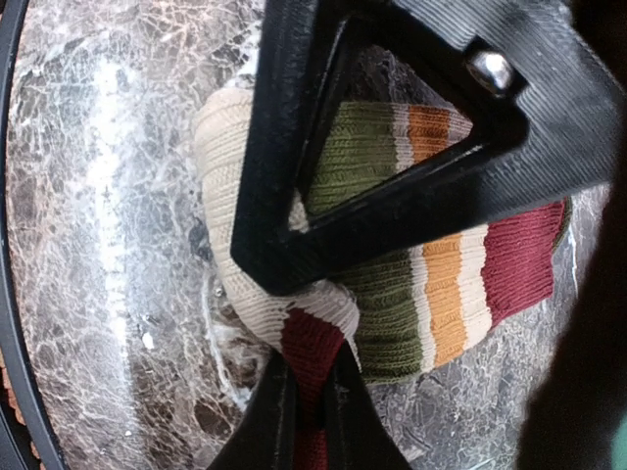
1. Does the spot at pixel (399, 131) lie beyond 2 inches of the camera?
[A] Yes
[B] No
[A]
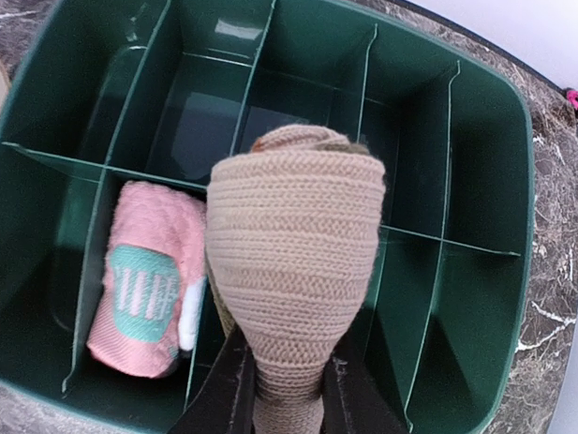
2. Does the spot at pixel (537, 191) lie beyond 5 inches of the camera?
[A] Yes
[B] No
[A]
